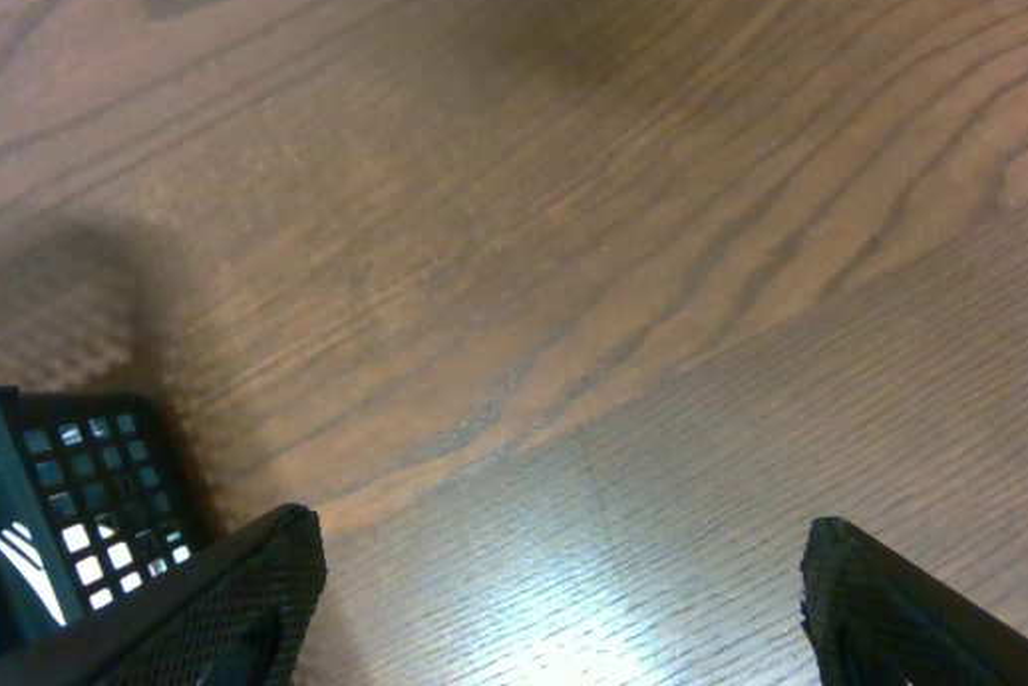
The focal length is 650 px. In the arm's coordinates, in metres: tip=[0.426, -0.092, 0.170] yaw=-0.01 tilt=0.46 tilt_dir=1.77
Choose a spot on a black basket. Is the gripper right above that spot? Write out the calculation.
Black basket: pixel (62, 515)
Where the gripper would land: (602, 415)
Gap right in the image: about -0.182 m
Gap up in the image: about -0.031 m
Image right, in the arm's axes = (cos(yaw), sin(yaw)) = (cos(-0.01), sin(-0.01)) = (1.000, -0.010)
Image up, in the arm's axes = (-sin(yaw), cos(yaw)) = (0.010, 1.000)
Move = gap right * image right + gap up * image up = -0.182 * (1.000, -0.010) + (-0.031) * (0.010, 1.000) = (-0.182, -0.029) m
Goal = tip + move = (0.426, -0.092) + (-0.182, -0.029) = (0.244, -0.121) m
Length of the move = sqrt((-0.182)^2 + (-0.029)^2) = 0.184 m
Lined up (within 0.02 m)? 0.184 >= 0.02, so no
